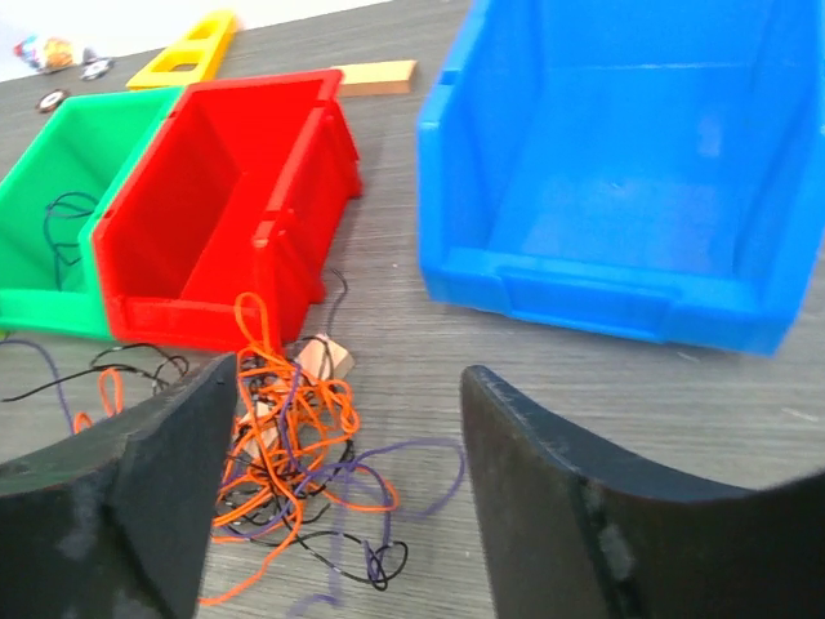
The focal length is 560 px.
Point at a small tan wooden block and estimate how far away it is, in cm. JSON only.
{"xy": [371, 78], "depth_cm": 44.5}
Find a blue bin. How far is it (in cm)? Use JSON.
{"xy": [641, 125], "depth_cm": 34.7}
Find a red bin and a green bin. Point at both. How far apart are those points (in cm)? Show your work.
Red bin: pixel (215, 228), depth ≈ 41.1 cm
Green bin: pixel (26, 235), depth ≈ 40.4 cm
Offset in the image plane ≈ 13.7 cm
Depth offset = 41.1 - 40.4 = 0.7 cm
Total distance = √(offset in the image plane² + depth offset²) = √(13.7² + 0.7²) = 13.7 cm
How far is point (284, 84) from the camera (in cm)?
35.6
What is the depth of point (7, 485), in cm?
6.4
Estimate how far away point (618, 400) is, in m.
0.261
